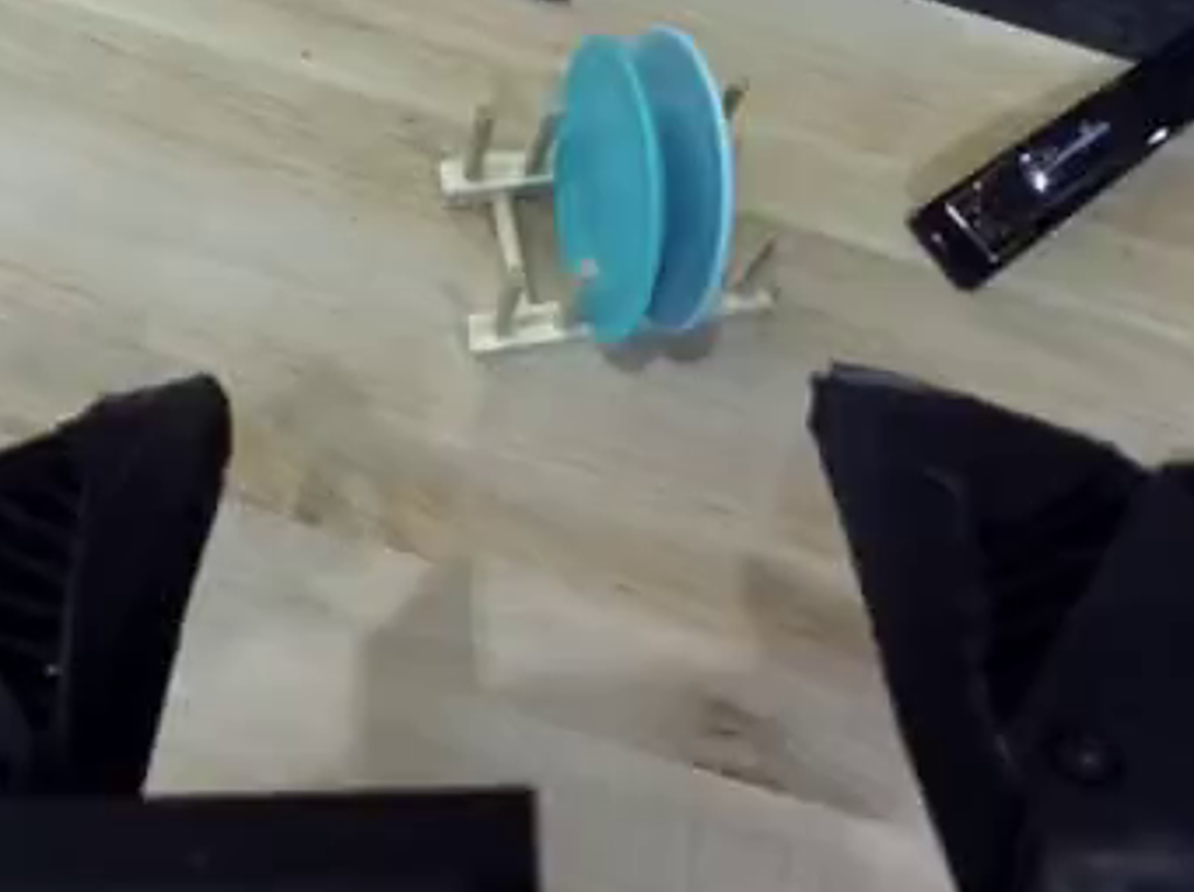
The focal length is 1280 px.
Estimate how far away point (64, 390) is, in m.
0.498
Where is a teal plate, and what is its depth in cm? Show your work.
Location: (611, 152)
Opposite edges: (596, 36), (621, 339)
Size in pixels = √((621 - 596)² + (339 - 36)²) = 304 px
True size ≈ 11.1 cm
Distance = focal length · true size / size in pixels = 1280 · 11.1 / 304 = 46.7 cm
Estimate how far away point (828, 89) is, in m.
0.580
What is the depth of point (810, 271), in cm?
55.0
